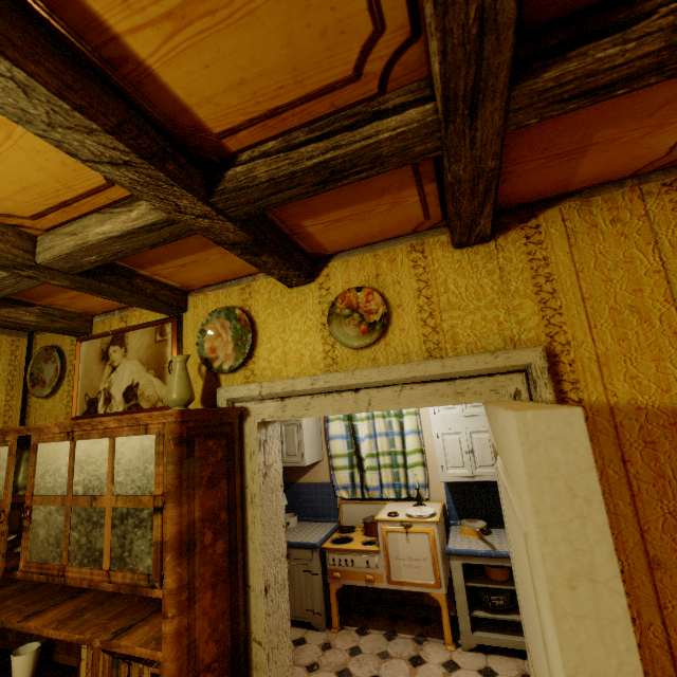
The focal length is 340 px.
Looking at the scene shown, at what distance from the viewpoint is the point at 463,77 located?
709 millimetres

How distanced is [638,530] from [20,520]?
324 centimetres

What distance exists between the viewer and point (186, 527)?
1.33 meters

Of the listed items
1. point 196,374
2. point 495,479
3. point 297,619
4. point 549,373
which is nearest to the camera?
point 549,373

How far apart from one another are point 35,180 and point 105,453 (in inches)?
42.4

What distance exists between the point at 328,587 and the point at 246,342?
320cm

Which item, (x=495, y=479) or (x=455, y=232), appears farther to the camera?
(x=495, y=479)

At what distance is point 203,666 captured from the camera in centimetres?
130

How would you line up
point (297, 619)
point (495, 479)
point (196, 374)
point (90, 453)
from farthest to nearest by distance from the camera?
point (297, 619)
point (495, 479)
point (196, 374)
point (90, 453)

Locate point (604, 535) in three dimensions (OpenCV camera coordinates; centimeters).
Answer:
(29, 22, 37)

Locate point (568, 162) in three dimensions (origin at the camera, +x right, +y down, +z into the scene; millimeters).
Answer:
(814, -623, 1198)

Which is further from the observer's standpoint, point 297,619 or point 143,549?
point 297,619

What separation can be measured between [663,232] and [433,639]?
12.1 feet

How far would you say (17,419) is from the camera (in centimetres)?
237

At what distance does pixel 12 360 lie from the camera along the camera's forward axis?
2398mm

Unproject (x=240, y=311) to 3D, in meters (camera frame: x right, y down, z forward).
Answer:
(-0.53, -0.15, 1.84)

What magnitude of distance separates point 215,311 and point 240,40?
54.1 inches

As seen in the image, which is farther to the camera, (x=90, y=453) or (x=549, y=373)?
(x=90, y=453)

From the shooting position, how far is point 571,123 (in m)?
1.02

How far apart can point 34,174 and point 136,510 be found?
1240mm

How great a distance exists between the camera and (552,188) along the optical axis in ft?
4.42

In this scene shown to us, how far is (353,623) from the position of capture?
3451 mm

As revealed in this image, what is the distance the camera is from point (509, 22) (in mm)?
612
